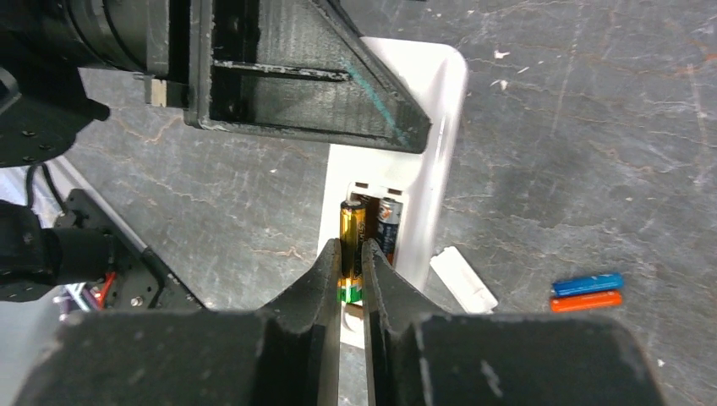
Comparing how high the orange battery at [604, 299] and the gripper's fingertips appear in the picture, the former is lower.
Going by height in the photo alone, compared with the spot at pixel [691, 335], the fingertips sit higher.
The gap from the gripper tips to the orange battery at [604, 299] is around 20.0 cm.
